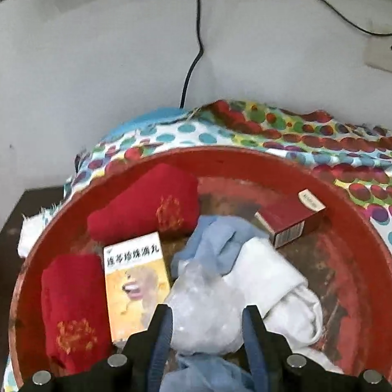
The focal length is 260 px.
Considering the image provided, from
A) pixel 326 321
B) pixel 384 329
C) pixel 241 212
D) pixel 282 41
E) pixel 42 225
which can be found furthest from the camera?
pixel 42 225

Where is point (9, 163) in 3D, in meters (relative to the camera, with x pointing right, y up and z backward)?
(-0.496, 0.111, -0.556)

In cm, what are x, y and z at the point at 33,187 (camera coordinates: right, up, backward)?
(-44.6, 4.2, -61.1)

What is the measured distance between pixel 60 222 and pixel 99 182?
2.32 inches

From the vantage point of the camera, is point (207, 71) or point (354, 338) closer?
point (354, 338)

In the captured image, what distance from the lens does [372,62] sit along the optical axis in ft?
0.964

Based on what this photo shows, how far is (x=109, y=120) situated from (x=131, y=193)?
292 mm

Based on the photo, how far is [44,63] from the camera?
1.212 ft

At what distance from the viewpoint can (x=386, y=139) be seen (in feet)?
1.110

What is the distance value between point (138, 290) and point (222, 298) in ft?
0.222

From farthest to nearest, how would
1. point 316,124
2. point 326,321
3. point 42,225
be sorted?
point 42,225, point 316,124, point 326,321

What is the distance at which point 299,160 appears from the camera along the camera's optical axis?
286 mm

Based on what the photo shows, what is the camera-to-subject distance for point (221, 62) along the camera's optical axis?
357 mm

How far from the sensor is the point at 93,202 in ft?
0.863

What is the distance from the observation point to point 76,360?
0.435 feet

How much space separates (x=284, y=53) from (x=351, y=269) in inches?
12.29

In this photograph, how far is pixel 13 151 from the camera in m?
0.528

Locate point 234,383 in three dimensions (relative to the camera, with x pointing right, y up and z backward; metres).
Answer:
(0.023, -0.111, -0.123)

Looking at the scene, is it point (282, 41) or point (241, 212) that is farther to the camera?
point (282, 41)

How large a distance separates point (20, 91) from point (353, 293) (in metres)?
0.629

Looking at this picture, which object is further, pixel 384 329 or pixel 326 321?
pixel 326 321

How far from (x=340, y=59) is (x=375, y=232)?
28.6 cm

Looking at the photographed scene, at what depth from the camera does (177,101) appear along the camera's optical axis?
41.2 cm
